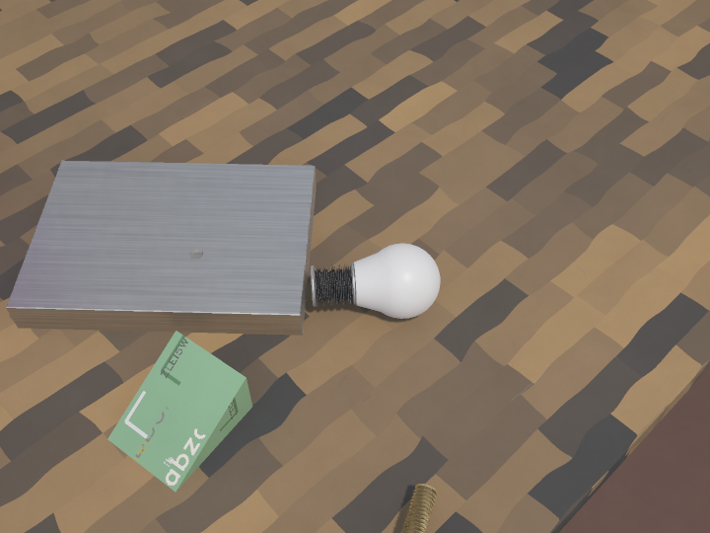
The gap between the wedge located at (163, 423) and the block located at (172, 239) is 2cm.
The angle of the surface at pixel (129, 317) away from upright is 0 degrees.
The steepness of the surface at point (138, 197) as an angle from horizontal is 0 degrees.
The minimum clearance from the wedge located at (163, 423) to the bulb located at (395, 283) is 7cm.
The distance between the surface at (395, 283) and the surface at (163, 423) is 15cm.
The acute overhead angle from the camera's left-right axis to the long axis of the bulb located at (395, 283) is 4 degrees.
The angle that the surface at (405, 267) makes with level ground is 18 degrees.
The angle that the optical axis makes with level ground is 52 degrees.
